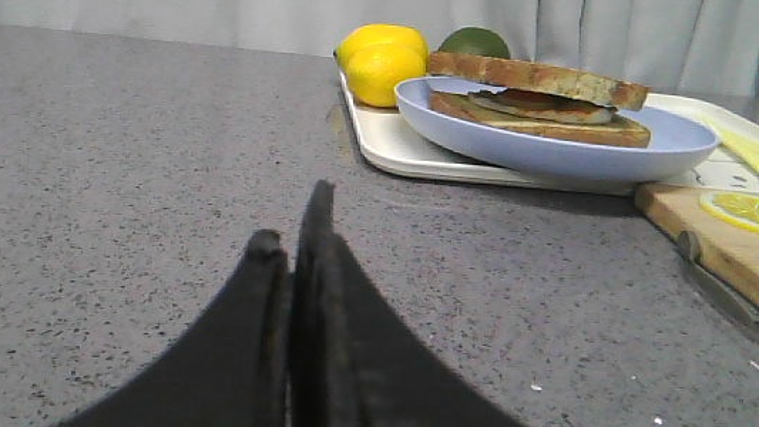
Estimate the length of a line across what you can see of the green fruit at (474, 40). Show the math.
Actual size ≈ 5.3 cm
Endpoints: (447, 37), (505, 44)
Size in pixels = √((505 − 447)² + (44 − 37)²) = 58 px
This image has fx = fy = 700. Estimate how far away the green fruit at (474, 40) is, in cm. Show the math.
Depth = focal length × actual size / size in pixels = 700 × 5.3 / 58 = 64.0 cm
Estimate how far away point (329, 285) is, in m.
0.092
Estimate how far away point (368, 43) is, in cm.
63.0
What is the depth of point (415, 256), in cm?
35.9
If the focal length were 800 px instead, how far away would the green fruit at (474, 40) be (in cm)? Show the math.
Depth = focal length × actual size / size in pixels = 800 × 5.3 / 58 = 73.1 cm
